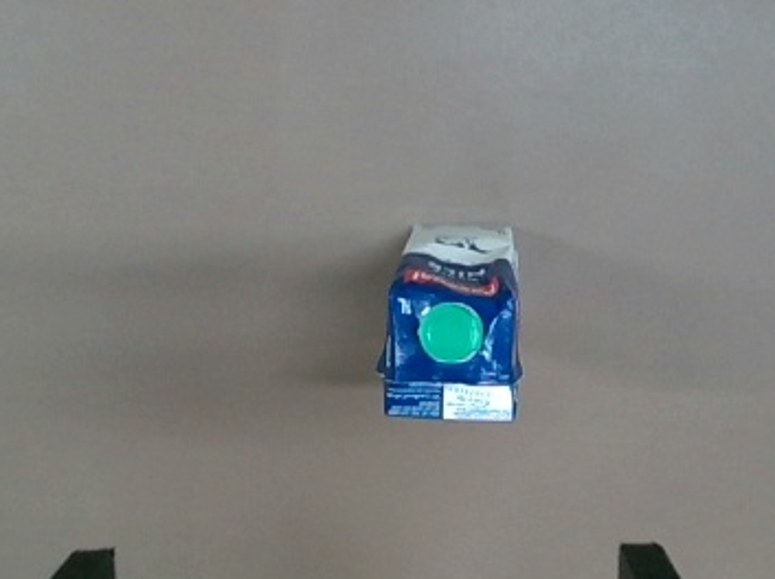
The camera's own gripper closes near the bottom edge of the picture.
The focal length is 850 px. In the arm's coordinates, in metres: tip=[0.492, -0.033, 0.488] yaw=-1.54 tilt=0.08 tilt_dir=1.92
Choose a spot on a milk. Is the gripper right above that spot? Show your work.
Milk: pixel (453, 347)
Spot straight below the gripper: (441, 274)
Error right in the picture: about 0.008 m
Error up in the picture: about -0.032 m
Picture right, in the arm's axes = (cos(yaw), sin(yaw)) = (cos(-1.54), sin(-1.54)) = (0.031, -1.000)
Picture up, in the arm's axes = (-sin(yaw), cos(yaw)) = (1.000, 0.031)
Move = error right * picture right + error up * picture up = 0.008 * (0.031, -1.000) + (-0.032) * (1.000, 0.031) = (-0.032, -0.009) m
New position = tip + move = (0.492, -0.033) + (-0.032, -0.009) = (0.460, -0.042) m
Length of the move = sqrt((-0.032)^2 + (-0.009)^2) = 0.033 m
Lined up (within 0.02 m)? 0.033 >= 0.02, so no
